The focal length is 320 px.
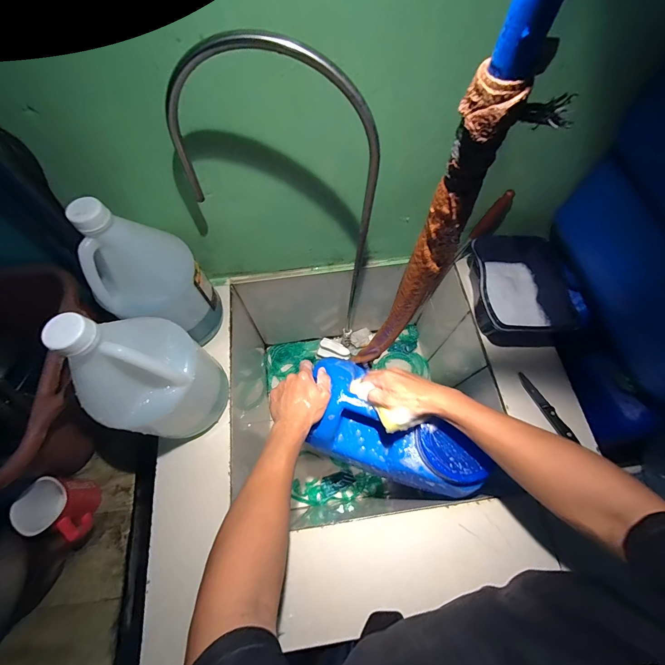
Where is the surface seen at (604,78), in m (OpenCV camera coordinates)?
(0.383, -0.359, 0.446)

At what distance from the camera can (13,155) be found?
15.09 inches

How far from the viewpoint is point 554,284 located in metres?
0.624

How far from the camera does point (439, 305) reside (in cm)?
83.3

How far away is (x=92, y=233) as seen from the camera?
1.247 feet

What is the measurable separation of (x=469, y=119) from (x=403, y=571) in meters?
0.560

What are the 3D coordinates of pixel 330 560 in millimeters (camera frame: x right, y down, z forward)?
(-2, 342, 474)

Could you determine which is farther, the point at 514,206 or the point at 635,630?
the point at 514,206

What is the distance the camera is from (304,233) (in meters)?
0.604

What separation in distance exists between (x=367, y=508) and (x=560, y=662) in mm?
638

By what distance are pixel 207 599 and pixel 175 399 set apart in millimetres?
221

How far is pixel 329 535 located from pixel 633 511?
1.234 ft

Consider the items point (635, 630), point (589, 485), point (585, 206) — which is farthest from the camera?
point (585, 206)

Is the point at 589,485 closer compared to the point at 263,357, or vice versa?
the point at 589,485

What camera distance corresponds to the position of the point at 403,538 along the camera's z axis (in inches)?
19.47

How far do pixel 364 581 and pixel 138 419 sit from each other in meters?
0.394

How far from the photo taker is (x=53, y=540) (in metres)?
0.515

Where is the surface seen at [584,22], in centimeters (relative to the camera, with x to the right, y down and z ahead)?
(33.3, -41.1, 41.8)

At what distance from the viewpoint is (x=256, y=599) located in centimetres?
28.0

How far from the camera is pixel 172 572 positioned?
49.2 cm

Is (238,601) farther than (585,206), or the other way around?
(585,206)

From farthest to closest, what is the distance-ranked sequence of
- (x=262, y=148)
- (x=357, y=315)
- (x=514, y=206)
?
(x=357, y=315)
(x=514, y=206)
(x=262, y=148)

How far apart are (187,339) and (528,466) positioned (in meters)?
0.453
